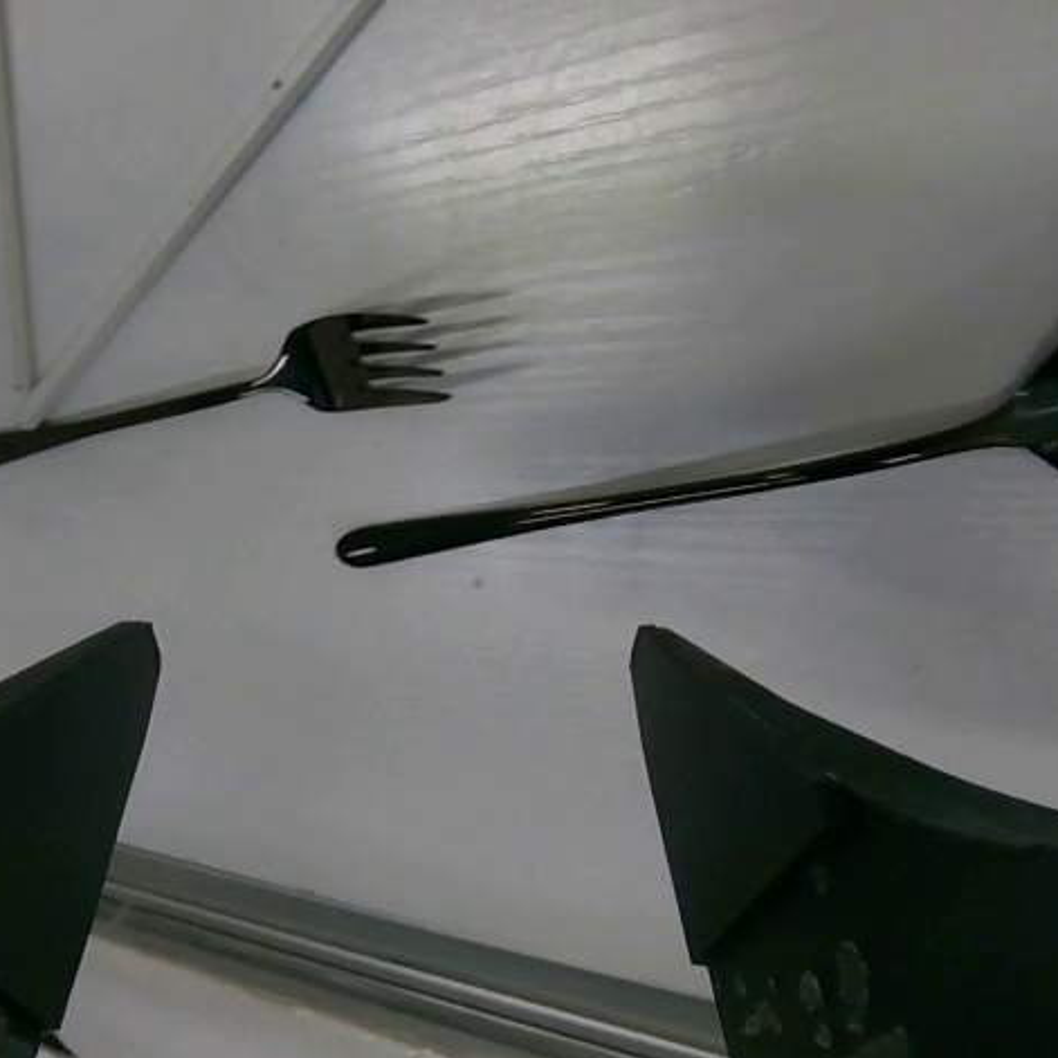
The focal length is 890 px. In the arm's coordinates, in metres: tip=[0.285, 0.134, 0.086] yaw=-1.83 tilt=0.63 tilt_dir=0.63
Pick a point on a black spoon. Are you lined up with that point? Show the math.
Black spoon: pixel (699, 490)
Where the gripper would land, going straight down: (553, 487)
Offset right in the image ~ 0.033 m
Offset up in the image ~ 0.007 m
Image right, in the arm's axes = (cos(yaw), sin(yaw)) = (cos(-1.83), sin(-1.83)) = (-0.256, -0.967)
Image up, in the arm's axes = (-sin(yaw), cos(yaw)) = (0.967, -0.256)
Move = offset right * image right + offset up * image up = 0.033 * (-0.256, -0.967) + 0.007 * (0.967, -0.256) = (-0.002, -0.034) m
New position = tip + move = (0.285, 0.134) + (-0.002, -0.034) = (0.283, 0.100) m
Distance to move = sqrt((-0.002)**2 + (-0.034)**2) = 0.034 m
Lined up (within 0.02 m)? 0.034 >= 0.02, so no
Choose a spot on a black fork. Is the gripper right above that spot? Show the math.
Black fork: pixel (201, 394)
Where the gripper would land, going straight down: (553, 487)
Offset right in the image ~ -0.100 m
Offset up in the image ~ 0.007 m
Image right, in the arm's axes = (cos(yaw), sin(yaw)) = (cos(-1.83), sin(-1.83)) = (-0.256, -0.967)
Image up, in the arm's axes = (-sin(yaw), cos(yaw)) = (0.967, -0.256)
Move = offset right * image right + offset up * image up = -0.100 * (-0.256, -0.967) + 0.007 * (0.967, -0.256) = (0.032, 0.095) m
New position = tip + move = (0.285, 0.134) + (0.032, 0.095) = (0.317, 0.229) m
Distance to move = sqrt(0.032**2 + 0.095**2) = 0.100 m
Lined up (within 0.02 m)? 0.100 >= 0.02, so no
